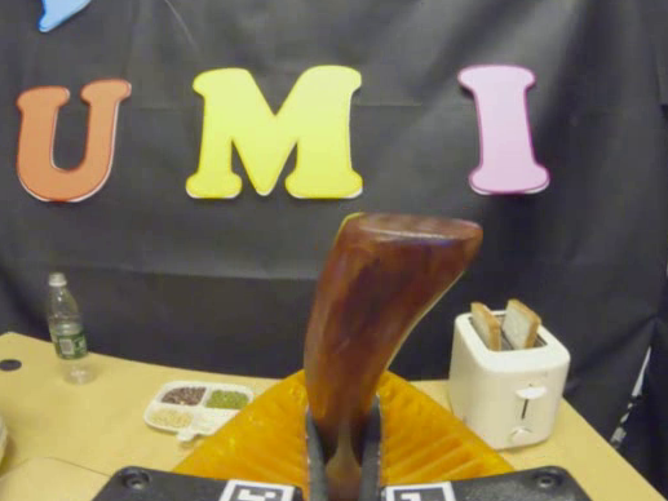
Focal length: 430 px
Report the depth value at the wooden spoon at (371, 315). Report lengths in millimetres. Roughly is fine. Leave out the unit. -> 85
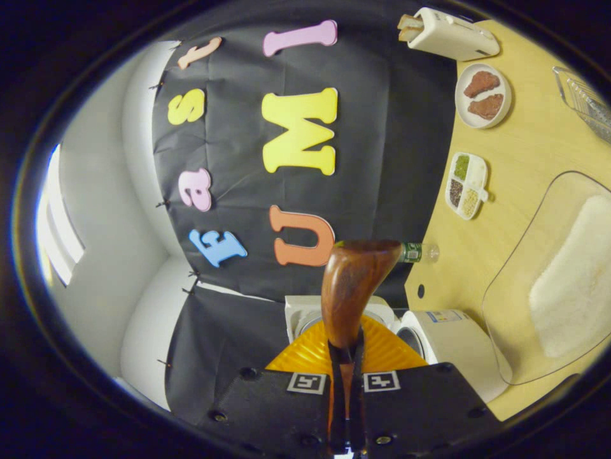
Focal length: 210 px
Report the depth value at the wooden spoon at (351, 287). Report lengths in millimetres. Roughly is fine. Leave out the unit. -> 79
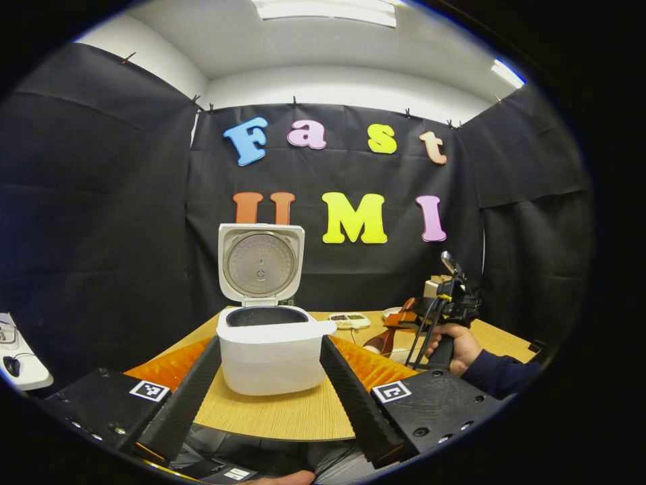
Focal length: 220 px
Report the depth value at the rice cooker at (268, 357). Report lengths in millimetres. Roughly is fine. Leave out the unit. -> 289
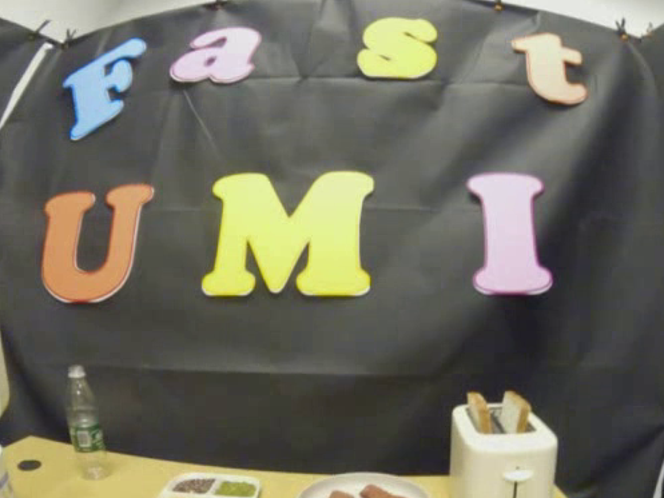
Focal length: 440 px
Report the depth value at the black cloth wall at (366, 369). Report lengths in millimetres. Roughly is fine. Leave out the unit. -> 792
